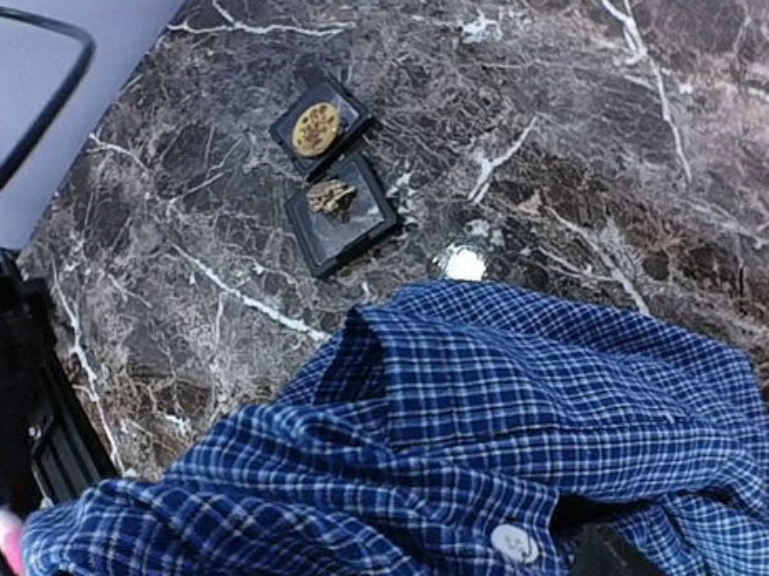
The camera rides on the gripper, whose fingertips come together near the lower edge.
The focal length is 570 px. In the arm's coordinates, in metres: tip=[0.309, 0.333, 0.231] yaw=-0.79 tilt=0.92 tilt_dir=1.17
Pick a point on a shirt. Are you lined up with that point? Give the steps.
Shirt: at (374, 518)
Where the gripper would land if lowered vertically: (444, 538)
Error right in the image ≈ -0.014 m
Error up in the image ≈ 0.006 m
Image right, in the arm's axes = (cos(yaw), sin(yaw)) = (cos(-0.79), sin(-0.79)) = (0.704, -0.710)
Image up, in the arm's axes = (-sin(yaw), cos(yaw)) = (0.710, 0.704)
Move = error right * image right + error up * image up = -0.014 * (0.704, -0.710) + 0.006 * (0.710, 0.704) = (-0.006, 0.014) m
New position = tip + move = (0.309, 0.333) + (-0.006, 0.014) = (0.303, 0.347) m
Length of the move = sqrt((-0.006)^2 + 0.014^2) = 0.015 m
Lined up (within 0.02 m)? 0.015 < 0.02, so yes
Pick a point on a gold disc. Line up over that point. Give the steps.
Gold disc: at (316, 130)
Where the gripper would land if lowered vertically: (444, 538)
Error right in the image ≈ -0.138 m
Error up in the image ≈ 0.266 m
Image right, in the arm's axes = (cos(yaw), sin(yaw)) = (cos(-0.79), sin(-0.79)) = (0.704, -0.710)
Image up, in the arm's axes = (-sin(yaw), cos(yaw)) = (0.710, 0.704)
Move = error right * image right + error up * image up = -0.138 * (0.704, -0.710) + 0.266 * (0.710, 0.704) = (0.092, 0.285) m
New position = tip + move = (0.309, 0.333) + (0.092, 0.285) = (0.401, 0.618) m
Length of the move = sqrt(0.092^2 + 0.285^2) = 0.299 m
Lined up before the move (within 0.02 m)? 0.299 >= 0.02, so no
